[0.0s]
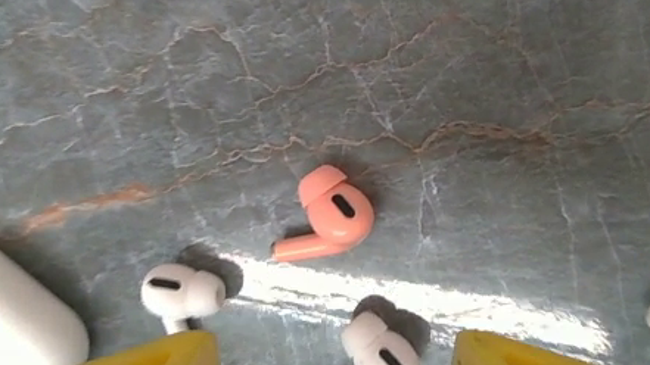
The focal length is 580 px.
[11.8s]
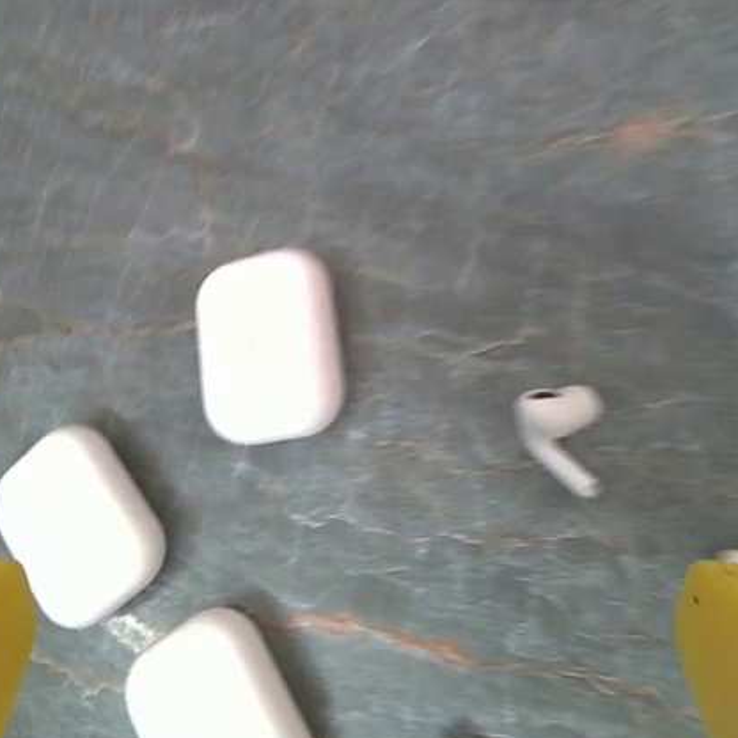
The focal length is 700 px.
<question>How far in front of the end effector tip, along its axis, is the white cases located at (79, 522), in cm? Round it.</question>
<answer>The white cases located at (79, 522) is 10cm ahead.</answer>
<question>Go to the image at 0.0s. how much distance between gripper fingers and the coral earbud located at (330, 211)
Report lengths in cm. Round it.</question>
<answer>About 5cm from the coral earbud located at (330, 211).</answer>
